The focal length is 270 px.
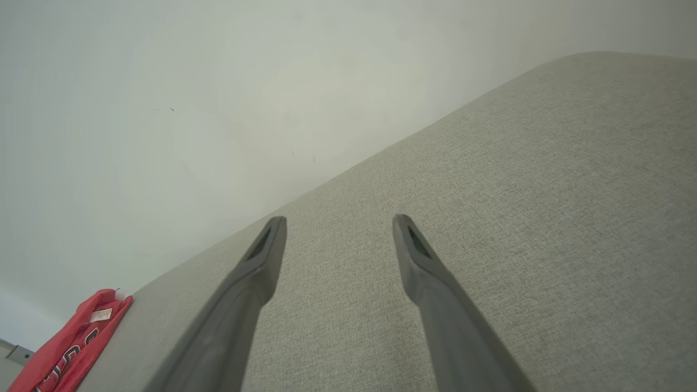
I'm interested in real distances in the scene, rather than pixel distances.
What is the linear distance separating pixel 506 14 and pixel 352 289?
0.573 meters

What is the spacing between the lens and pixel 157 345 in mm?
340

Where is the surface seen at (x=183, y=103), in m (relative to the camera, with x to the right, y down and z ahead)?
(-0.353, -0.240, 0.550)

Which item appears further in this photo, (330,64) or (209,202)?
(209,202)

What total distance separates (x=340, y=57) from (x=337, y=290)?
18.15 inches

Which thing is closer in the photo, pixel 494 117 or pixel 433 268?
pixel 433 268

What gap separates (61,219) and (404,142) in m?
0.932

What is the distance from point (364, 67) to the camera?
52.1cm

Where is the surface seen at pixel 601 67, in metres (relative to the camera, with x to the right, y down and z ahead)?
(0.305, -0.182, 0.308)

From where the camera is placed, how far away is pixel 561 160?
22.6 cm

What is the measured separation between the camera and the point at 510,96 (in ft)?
1.166

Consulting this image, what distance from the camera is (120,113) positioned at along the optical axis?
557 millimetres

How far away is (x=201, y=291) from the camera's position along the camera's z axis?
38.5 cm

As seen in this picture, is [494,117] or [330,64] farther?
[330,64]

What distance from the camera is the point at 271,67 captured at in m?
0.519

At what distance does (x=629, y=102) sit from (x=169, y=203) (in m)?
0.854

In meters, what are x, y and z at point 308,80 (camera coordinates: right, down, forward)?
(-0.085, -0.276, 0.533)

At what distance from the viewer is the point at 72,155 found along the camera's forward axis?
60.3cm

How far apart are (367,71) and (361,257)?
421mm

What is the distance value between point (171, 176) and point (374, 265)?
24.28 inches

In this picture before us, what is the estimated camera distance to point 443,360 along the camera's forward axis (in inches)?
2.56

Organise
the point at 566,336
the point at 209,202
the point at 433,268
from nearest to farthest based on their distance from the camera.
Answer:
the point at 433,268 < the point at 566,336 < the point at 209,202

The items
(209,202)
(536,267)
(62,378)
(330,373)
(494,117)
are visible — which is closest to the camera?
(536,267)
